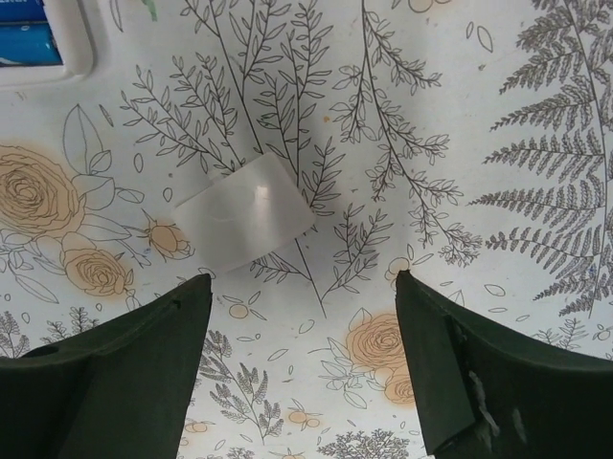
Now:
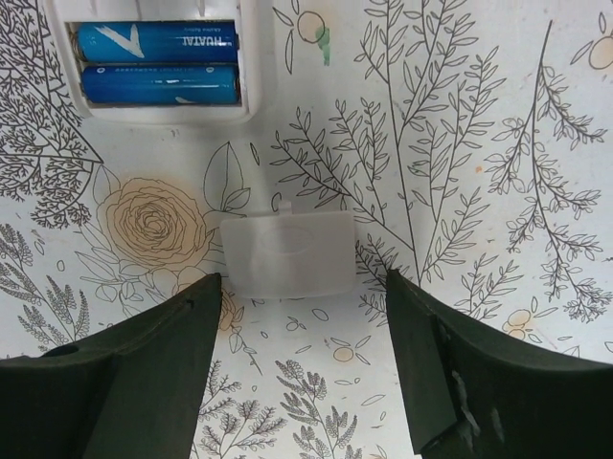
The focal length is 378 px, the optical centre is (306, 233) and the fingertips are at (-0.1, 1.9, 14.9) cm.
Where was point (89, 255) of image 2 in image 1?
out of view
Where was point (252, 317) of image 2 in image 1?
[143, 280]
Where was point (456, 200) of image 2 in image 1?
[311, 151]
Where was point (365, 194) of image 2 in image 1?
[222, 150]
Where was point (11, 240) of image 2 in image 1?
out of view
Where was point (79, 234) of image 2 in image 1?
out of view
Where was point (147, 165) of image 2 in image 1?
[4, 132]
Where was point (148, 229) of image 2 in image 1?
[21, 196]
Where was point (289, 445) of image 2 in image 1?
[209, 403]
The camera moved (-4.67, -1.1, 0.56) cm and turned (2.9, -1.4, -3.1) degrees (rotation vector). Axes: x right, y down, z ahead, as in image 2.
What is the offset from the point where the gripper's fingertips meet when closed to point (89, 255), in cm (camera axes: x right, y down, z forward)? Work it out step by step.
Same point in image 1: out of view, so can't triangulate
Depth by eye ≈ 14.9 cm
Right of the camera = (x − centre x) × depth / focal length = (89 − 306) × 14.9 / 378 = -8.6 cm
Down from the camera = (y − centre y) × depth / focal length = (255 − 233) × 14.9 / 378 = 0.9 cm
From the fingertips = (right, down, depth) − fingertips = (-8.6, 0.9, 14.9) − (-0.1, 1.9, 14.9) = (-8.5, -1.0, 0.0) cm
Would closing now pinch that exact spot? no
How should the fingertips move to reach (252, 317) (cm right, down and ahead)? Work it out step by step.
Same point in image 1: (143, 280)
Lens distortion: small
Corrected for the turn = (143, 280) rotated by (-2.9, 1.4, 3.1) degrees = (150, 290)
Parallax in x = 150 − 252 = -102 px
Pixels from centre = 150 − 306 = -156 px
Depth = (focal length × move right − pixels from centre × move ahead) / parallax = (378 × (-4.67) − (-156) × 0.56) / (-102) = (-1765.26 − (-87.36)) / (-102) = -1677.9 / (-102) = 16.4 cm
Right of the camera = (x − centre x) × depth / focal length = (252 − 306) × 16.4 / 378 = -2.3 cm
Down from the camera = (y − centre y) × depth / focal length = (317 − 233) × 16.4 / 378 = 3.6 cm
From the fingertips = (right, down, depth) − fingertips = (-2.3, 3.6, 16.4) − (-0.1, 1.9, 14.9) = (-2.2, 1.7, 1.5) cm
Would closing now pinch that exact spot? no
